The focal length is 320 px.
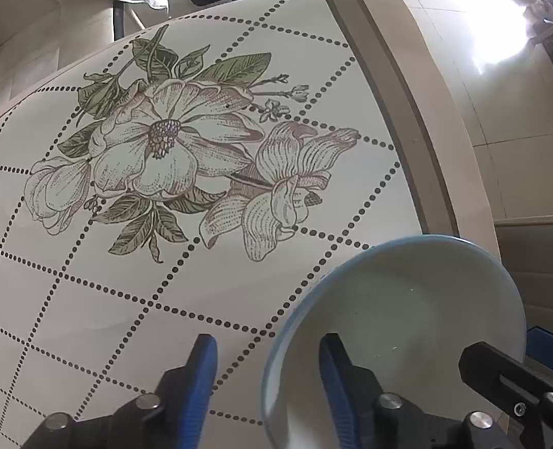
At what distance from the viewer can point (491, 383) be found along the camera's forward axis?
3.36 inches

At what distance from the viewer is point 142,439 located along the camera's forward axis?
0.184 ft

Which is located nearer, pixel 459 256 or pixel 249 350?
pixel 459 256

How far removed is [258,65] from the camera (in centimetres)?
16.0

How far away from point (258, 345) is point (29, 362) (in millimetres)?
164

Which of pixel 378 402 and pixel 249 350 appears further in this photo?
pixel 249 350

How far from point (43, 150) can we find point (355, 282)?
0.200 metres

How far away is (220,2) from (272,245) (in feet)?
3.515

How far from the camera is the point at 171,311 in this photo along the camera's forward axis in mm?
155

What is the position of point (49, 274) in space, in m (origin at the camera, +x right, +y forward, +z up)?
(-0.138, 0.153, -0.027)

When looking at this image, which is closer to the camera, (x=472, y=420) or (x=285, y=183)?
(x=472, y=420)

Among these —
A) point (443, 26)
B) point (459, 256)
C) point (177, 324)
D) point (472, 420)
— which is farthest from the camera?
point (443, 26)

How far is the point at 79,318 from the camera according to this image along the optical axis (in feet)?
0.502

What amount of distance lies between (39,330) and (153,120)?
150 millimetres

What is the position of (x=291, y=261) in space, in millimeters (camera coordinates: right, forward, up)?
(8, 158, -19)

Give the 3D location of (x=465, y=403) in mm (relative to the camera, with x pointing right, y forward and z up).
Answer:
(93, 113, -83)

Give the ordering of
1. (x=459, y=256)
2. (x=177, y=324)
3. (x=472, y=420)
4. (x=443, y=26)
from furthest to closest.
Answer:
(x=443, y=26) → (x=177, y=324) → (x=459, y=256) → (x=472, y=420)

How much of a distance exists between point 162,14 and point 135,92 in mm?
995

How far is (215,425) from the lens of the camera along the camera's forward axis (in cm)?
15.5

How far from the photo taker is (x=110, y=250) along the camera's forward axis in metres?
0.155

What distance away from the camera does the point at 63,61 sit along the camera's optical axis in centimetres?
45.3

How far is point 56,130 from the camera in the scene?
0.506 feet

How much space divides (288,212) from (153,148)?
80 millimetres
